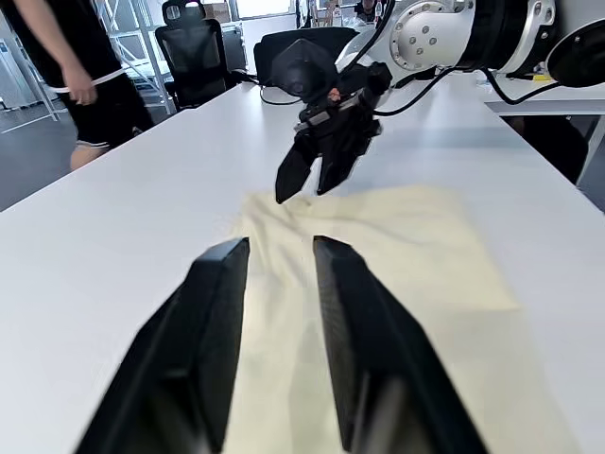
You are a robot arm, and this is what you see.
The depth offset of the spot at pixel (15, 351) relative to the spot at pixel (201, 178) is -243 mm.
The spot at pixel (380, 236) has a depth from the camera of 284 mm.
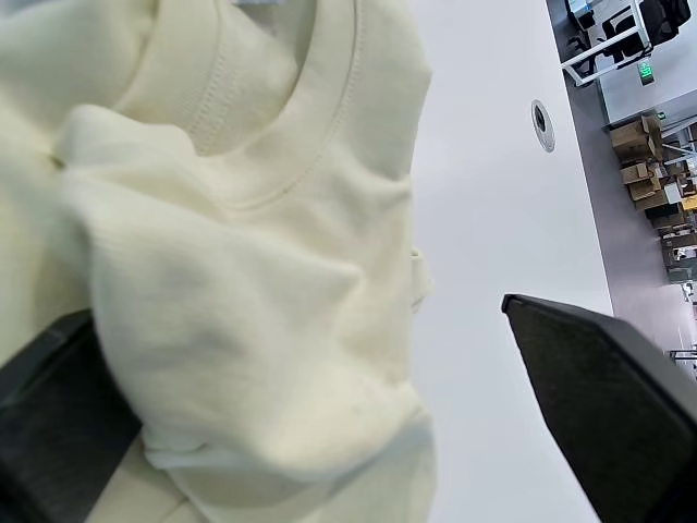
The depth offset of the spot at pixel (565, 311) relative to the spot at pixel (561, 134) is -323 mm.
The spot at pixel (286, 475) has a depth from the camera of 77 mm.
